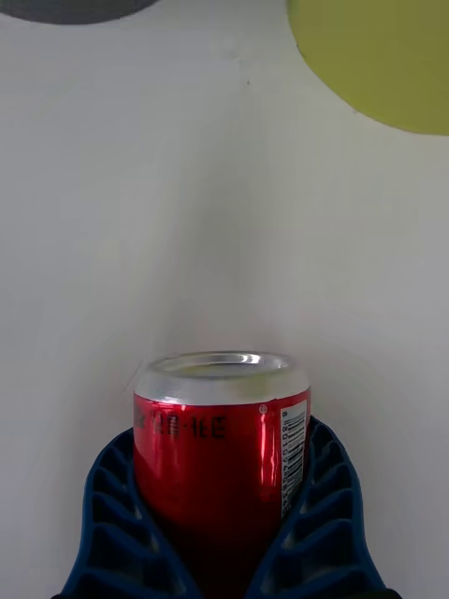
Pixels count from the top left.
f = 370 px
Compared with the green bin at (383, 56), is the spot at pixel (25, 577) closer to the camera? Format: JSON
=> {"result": true}
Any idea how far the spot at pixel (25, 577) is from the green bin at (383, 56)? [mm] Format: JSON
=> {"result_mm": 257}
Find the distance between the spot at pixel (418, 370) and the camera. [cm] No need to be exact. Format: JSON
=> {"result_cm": 16}
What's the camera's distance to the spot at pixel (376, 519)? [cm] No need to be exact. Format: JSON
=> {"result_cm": 15}
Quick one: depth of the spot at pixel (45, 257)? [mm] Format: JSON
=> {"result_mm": 162}
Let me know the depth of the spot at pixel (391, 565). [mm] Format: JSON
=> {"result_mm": 143}
